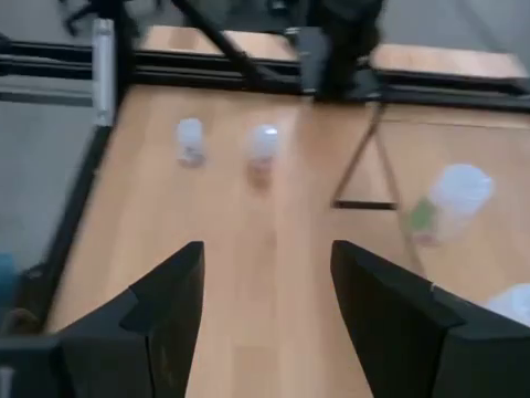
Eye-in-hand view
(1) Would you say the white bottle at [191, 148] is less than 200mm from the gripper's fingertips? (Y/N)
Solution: N
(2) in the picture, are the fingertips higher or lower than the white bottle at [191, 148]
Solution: lower
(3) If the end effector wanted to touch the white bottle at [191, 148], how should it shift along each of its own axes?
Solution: left by 79mm, down by 55mm, forward by 395mm
